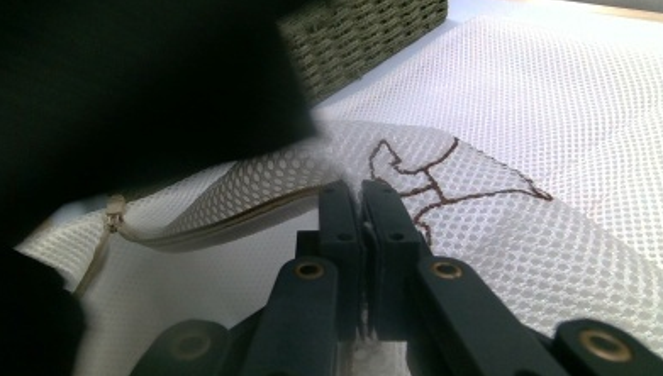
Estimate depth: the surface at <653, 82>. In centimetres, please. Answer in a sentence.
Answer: From where the picture was taken, the surface at <653, 82> is about 26.4 centimetres away.
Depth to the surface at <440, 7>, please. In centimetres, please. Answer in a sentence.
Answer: From where the picture was taken, the surface at <440, 7> is about 38.8 centimetres away.
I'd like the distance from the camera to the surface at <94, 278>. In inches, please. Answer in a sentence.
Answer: Measured from the camera, the surface at <94, 278> is 9.7 inches away.
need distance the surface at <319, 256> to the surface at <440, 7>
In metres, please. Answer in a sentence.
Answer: From the surface at <319, 256> to the surface at <440, 7> it is 0.387 metres.
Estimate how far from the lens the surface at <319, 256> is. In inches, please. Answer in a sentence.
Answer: The depth of the surface at <319, 256> is 3.2 inches.
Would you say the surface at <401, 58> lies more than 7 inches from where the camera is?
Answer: yep
